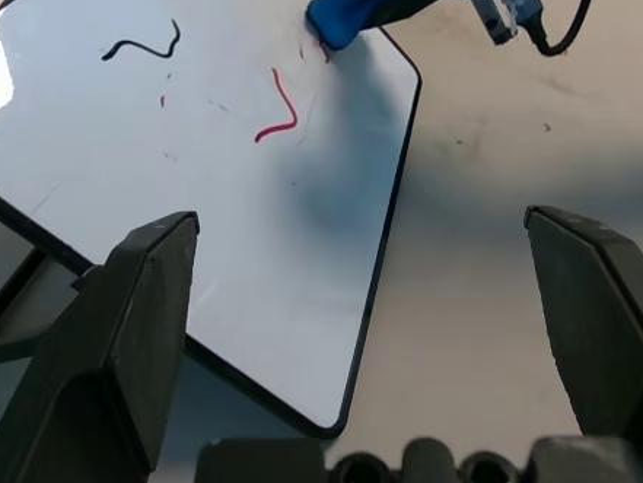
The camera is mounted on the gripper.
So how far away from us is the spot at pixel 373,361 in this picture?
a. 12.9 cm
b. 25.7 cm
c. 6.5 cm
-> b
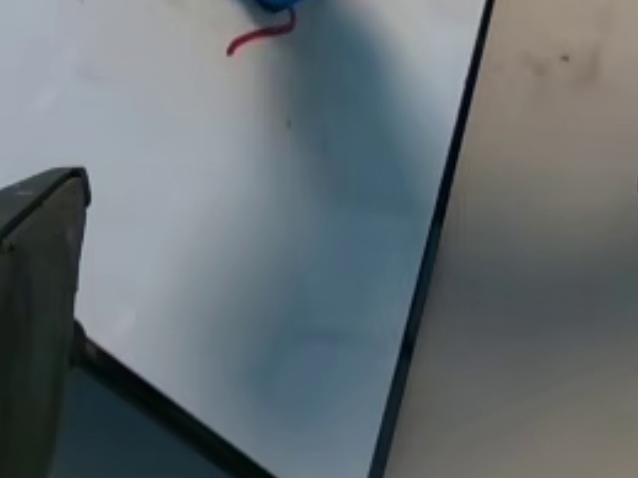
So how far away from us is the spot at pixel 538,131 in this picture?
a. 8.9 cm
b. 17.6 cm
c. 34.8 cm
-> c
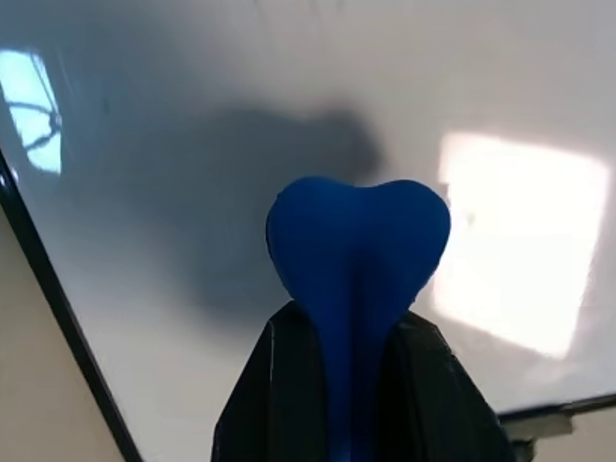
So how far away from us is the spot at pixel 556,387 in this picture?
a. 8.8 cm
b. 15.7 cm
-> b
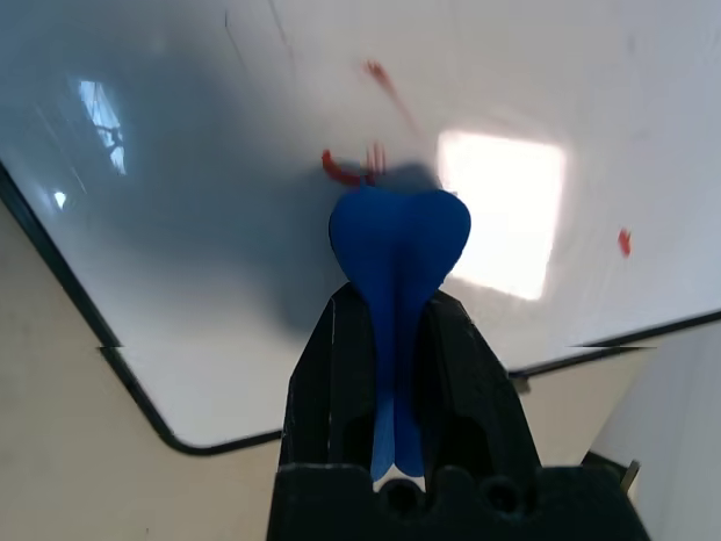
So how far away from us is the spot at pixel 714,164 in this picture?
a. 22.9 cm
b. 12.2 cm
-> b
